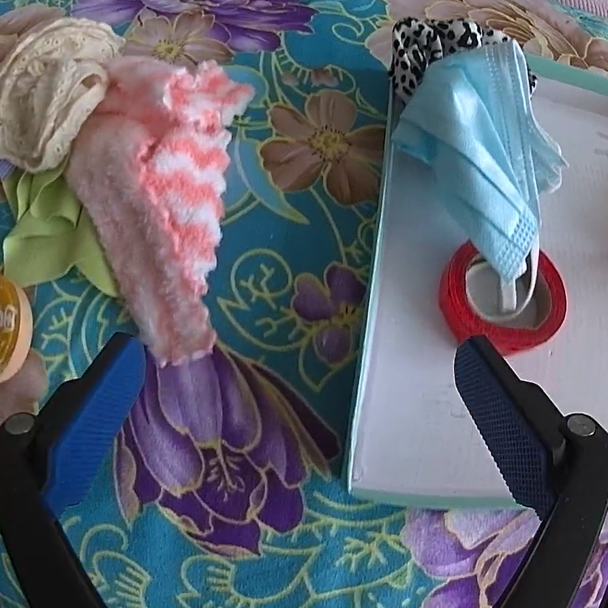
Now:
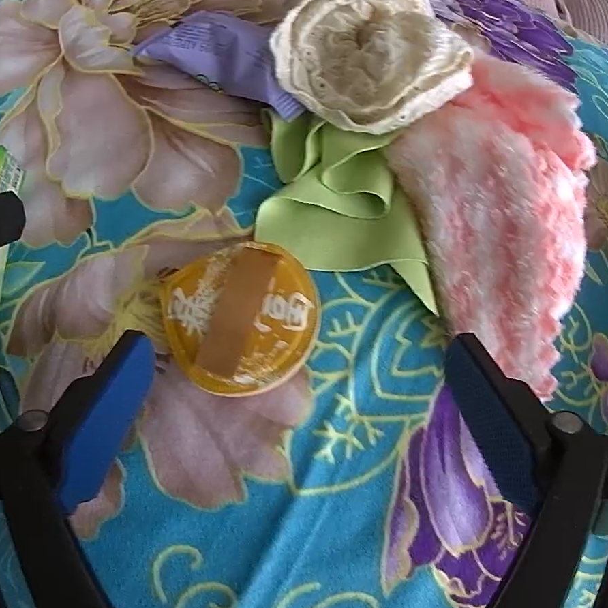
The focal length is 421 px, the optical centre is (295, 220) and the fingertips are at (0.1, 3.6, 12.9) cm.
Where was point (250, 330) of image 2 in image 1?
out of view
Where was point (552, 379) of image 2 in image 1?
[212, 333]
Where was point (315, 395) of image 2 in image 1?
[48, 374]
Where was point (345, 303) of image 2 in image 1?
[59, 302]
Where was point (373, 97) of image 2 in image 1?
[35, 145]
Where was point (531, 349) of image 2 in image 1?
[179, 309]
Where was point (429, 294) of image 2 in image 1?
[107, 280]
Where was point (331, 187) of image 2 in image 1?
[40, 218]
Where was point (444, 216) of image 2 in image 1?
[96, 217]
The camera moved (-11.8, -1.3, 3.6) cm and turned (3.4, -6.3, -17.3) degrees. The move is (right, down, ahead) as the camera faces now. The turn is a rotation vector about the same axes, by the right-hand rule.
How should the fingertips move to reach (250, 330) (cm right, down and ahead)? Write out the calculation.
Same point in image 1: out of view, so can't triangulate
Depth by eye: about 12.3 cm
Right of the camera = (x - centre x) * depth / focal length = (250 - 295) * 12.3 / 421 = -1.3 cm
Down from the camera = (y - centre y) * depth / focal length = (330 - 220) * 12.3 / 421 = 3.2 cm
Offset = (right, down, depth) - fingertips = (-1.3, 3.2, 12.3) - (0.1, 3.6, 12.9) = (-1.4, -0.4, -0.6) cm
Would closing now pinch that exact spot? yes
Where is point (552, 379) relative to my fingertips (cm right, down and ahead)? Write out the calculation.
Same point in image 1: (212, 333)
Lens distortion: too large to triangulate
Depth by eye: about 11.9 cm
Right of the camera: about 8.9 cm
Down from the camera: about 5.6 cm
Offset = (right, down, depth) - fingertips = (8.9, 5.6, 11.9) - (0.1, 3.6, 12.9) = (8.8, 2.0, -1.0) cm
Would closing now pinch that exact spot? no
